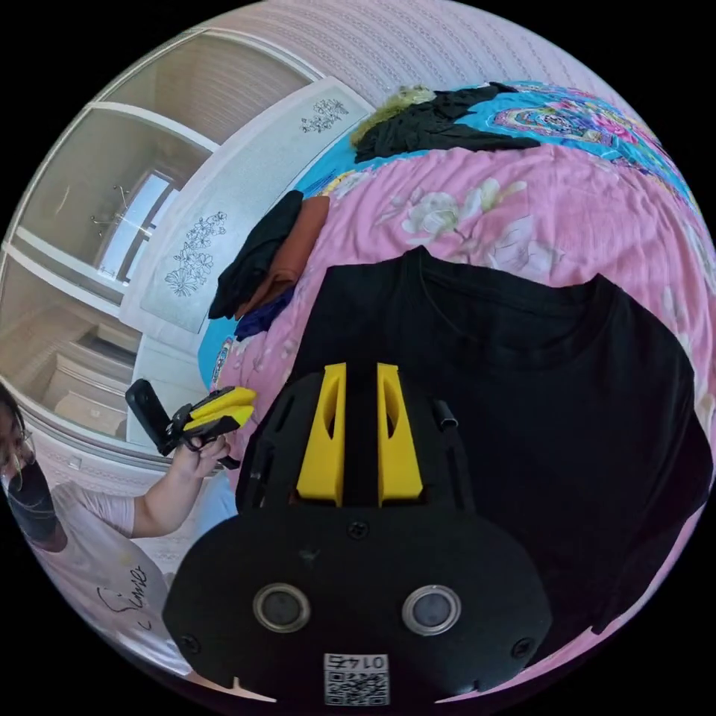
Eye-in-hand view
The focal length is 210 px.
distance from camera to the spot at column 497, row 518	10.8cm
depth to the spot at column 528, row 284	13.4cm
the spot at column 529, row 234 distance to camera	14.0cm
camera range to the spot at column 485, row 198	17.9cm
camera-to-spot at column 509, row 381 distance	13.5cm
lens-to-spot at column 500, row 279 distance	14.8cm
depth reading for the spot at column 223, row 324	72.7cm
